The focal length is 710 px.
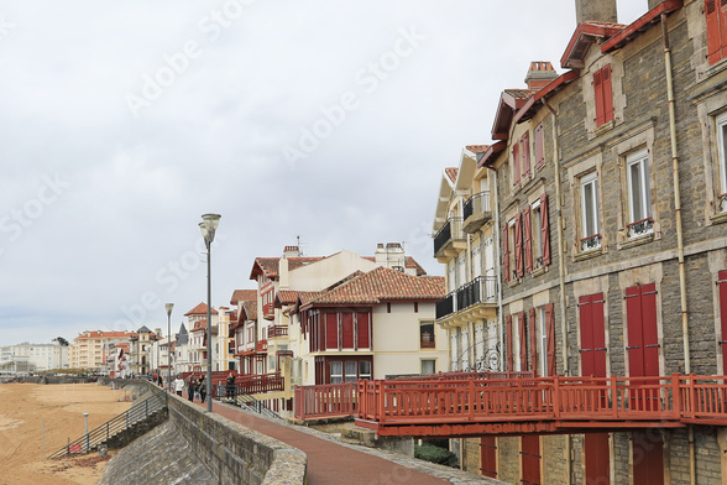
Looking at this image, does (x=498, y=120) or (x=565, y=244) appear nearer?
(x=565, y=244)

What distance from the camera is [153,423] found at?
34681 millimetres

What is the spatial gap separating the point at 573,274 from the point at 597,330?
5.81 ft

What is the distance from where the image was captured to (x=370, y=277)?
127 ft

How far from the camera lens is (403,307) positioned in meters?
37.9

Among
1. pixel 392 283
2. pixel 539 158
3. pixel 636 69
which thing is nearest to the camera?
pixel 636 69

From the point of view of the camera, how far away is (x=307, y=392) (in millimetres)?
22646

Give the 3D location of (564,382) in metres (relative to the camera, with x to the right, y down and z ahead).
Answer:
(3.84, 2.75, 14.19)

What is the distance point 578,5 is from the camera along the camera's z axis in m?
20.6

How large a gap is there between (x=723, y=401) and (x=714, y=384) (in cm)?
38

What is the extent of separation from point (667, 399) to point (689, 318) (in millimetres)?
1642

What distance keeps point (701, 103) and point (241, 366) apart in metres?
52.7

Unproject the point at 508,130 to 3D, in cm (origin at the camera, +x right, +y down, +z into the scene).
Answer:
(455, -353, 2388)

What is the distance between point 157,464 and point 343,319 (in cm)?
1534

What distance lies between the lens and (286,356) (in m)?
43.3

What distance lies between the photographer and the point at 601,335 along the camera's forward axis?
56.4 feet

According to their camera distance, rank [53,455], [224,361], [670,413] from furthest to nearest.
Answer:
[224,361]
[53,455]
[670,413]

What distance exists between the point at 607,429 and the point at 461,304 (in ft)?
44.1

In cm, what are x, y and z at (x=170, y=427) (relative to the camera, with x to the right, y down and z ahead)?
(-860, 822, 3012)

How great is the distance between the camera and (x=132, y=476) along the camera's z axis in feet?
77.5

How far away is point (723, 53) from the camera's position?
45.3ft

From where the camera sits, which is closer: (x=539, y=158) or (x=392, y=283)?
(x=539, y=158)

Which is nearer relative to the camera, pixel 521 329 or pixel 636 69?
pixel 636 69
